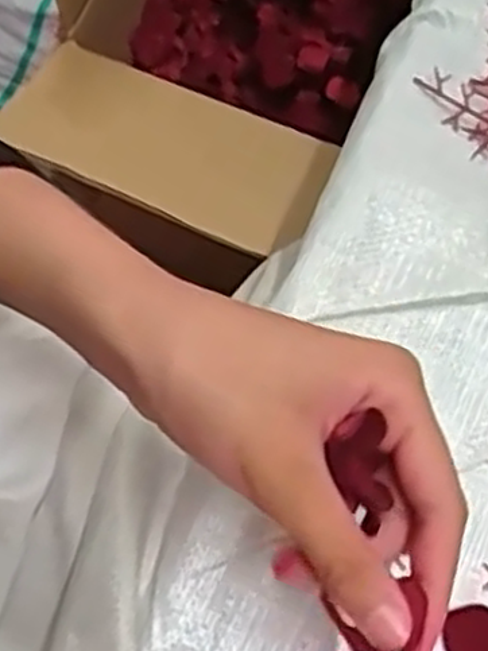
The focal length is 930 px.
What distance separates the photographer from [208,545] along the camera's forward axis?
1.211 ft

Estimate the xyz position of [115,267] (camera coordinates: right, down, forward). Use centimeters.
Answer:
(-3.9, -1.8, 28.2)

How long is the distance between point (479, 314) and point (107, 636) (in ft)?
0.65

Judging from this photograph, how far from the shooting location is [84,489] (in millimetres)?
404

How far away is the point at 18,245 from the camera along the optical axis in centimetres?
29.3

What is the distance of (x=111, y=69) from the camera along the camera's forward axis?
72.6cm

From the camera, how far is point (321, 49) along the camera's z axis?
742 millimetres

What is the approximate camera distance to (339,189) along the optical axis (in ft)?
1.36

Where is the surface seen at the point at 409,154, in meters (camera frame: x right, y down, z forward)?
(0.078, -0.081, 0.430)

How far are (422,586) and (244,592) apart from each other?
0.12 m

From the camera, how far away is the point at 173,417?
10.77 inches

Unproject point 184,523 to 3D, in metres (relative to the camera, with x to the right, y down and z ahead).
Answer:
(-0.023, 0.077, 0.373)

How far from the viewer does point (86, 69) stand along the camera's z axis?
0.73 metres

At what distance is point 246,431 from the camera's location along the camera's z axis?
265mm

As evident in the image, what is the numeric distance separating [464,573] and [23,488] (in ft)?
0.58
